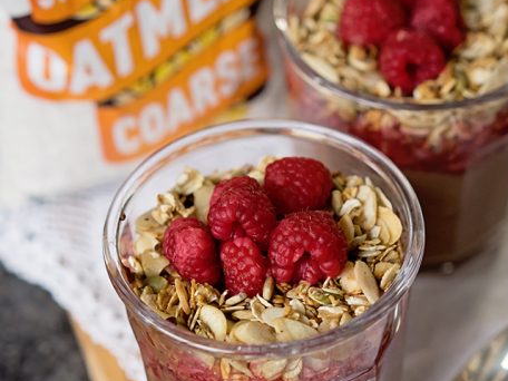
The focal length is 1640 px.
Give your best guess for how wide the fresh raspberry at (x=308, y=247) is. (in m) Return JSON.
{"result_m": 0.020}
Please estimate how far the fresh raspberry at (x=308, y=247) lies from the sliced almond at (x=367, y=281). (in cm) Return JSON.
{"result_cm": 1.9}
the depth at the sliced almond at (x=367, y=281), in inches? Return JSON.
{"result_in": 16.3}
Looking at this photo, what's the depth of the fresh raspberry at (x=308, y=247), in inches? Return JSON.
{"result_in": 16.1}
